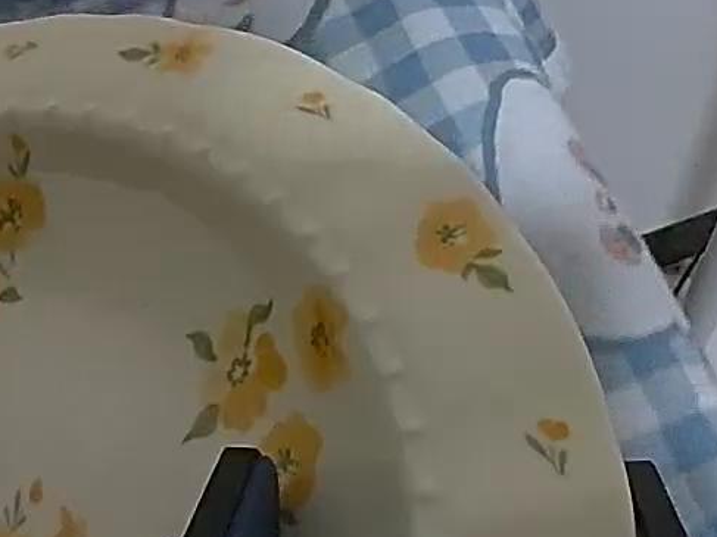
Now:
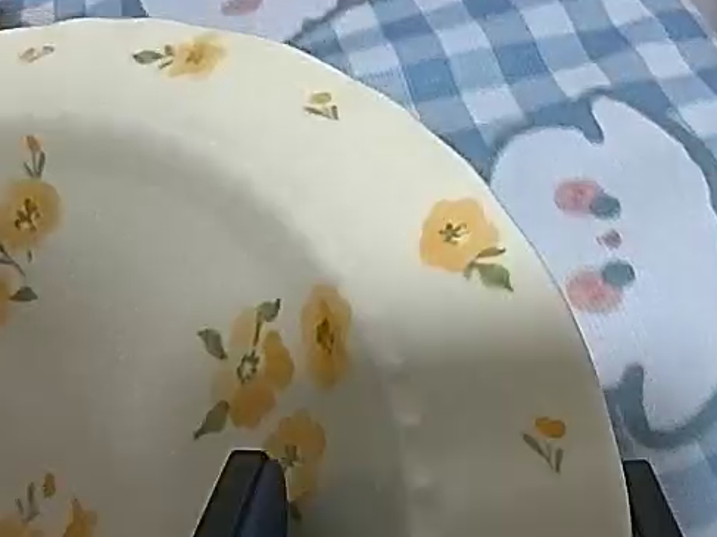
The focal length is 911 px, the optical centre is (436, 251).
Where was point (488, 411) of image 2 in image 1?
moved
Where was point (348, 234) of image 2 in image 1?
moved
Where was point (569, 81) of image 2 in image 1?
out of view
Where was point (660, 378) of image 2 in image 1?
out of view
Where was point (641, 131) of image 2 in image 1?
out of view
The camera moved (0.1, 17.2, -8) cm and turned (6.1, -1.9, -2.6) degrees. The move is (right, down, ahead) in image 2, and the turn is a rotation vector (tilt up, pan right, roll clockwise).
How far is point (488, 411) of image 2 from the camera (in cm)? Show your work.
Match in image 1: it moved, so can't triangulate
Depth ≈ 10.8 cm
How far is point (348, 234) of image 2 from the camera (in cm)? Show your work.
Match in image 1: it moved, so can't triangulate
Depth ≈ 12.6 cm
